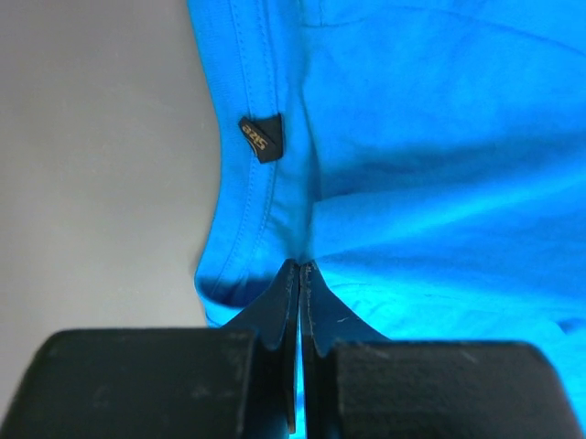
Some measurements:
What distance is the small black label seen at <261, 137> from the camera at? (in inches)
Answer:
5.2 inches
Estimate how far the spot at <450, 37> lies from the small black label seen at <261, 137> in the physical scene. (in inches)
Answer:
2.9 inches
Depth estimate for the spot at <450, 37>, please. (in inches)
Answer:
4.7 inches
